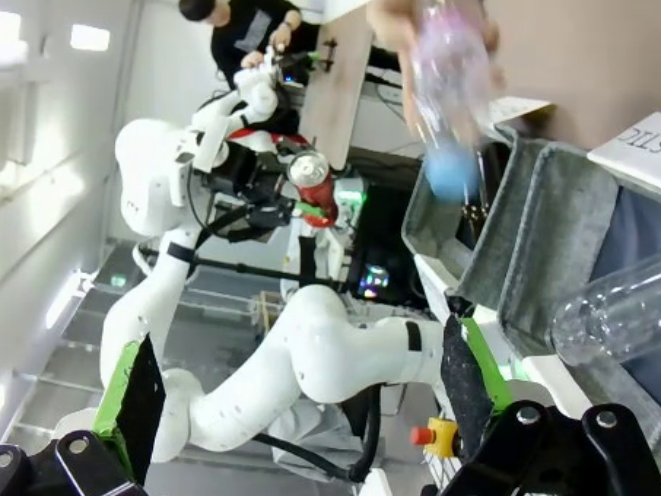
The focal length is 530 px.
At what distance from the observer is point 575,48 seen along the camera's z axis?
0.623 m

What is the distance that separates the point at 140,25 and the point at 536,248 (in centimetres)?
531.6

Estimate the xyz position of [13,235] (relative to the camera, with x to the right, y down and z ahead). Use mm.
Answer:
(-1974, -57, 2933)

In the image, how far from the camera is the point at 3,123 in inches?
101.73

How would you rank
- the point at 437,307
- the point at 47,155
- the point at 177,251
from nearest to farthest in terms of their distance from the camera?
the point at 437,307, the point at 177,251, the point at 47,155

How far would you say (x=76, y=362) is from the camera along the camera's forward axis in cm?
381.0

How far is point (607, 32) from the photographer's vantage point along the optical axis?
0.555 metres

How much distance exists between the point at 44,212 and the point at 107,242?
2142 millimetres

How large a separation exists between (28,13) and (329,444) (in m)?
2.928

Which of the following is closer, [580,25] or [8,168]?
[580,25]

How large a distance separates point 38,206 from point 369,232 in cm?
249.8

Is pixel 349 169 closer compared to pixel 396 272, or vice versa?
pixel 349 169

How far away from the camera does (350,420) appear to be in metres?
2.571

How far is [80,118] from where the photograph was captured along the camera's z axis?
3.918 m

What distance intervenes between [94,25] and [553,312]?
428.0 centimetres

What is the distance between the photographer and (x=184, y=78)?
5117 mm

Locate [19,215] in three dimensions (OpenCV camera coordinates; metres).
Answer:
(-1.981, -0.192, 3.008)

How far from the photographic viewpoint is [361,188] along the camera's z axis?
197.2 centimetres

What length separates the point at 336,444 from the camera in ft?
8.260

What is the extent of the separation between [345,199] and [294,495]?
89.97 inches

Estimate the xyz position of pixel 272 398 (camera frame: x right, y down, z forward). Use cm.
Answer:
(-9.4, 25.3, 86.4)

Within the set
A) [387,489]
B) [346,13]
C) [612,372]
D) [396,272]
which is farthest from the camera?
[396,272]

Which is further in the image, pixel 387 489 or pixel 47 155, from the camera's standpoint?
pixel 47 155
